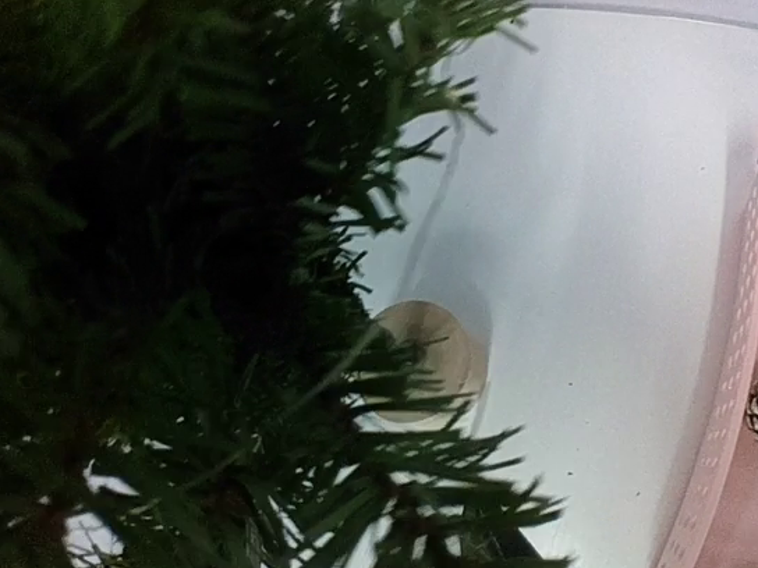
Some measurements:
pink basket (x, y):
(750,361)
